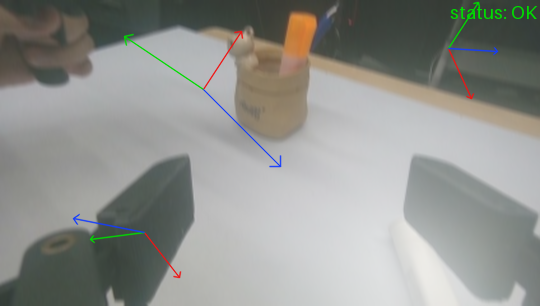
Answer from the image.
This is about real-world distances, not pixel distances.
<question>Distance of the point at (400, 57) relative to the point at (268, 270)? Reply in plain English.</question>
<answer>The distance is about 1849 mm.</answer>
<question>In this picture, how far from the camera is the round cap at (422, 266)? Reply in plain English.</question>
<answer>Depth: 171 mm.</answer>
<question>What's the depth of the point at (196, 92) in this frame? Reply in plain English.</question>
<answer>397 mm from the camera.</answer>
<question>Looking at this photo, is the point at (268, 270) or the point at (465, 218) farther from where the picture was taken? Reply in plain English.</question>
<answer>The point at (268, 270) is farther.</answer>
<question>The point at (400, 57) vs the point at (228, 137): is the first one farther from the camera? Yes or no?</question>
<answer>yes</answer>
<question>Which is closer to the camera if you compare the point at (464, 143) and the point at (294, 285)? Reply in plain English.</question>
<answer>The point at (294, 285) is in front.</answer>
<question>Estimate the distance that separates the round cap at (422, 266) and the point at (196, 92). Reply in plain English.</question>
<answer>Best guess: 341 mm.</answer>
